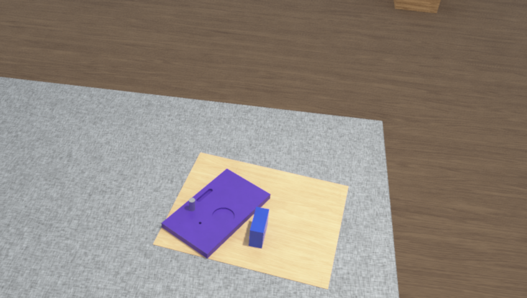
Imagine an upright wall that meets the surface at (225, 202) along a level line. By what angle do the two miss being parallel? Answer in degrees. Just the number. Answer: 90
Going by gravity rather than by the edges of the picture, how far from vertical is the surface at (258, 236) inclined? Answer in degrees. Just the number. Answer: 0
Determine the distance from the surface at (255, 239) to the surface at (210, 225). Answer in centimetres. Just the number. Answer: 10.1
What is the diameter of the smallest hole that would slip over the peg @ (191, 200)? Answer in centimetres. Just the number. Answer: 1.3
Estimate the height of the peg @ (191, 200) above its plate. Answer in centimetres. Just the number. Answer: 2.8
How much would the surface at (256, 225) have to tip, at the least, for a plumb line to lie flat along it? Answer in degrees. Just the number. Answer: 90
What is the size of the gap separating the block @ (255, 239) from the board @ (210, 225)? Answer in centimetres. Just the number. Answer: 1.5
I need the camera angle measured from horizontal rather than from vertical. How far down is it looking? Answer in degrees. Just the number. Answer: 42
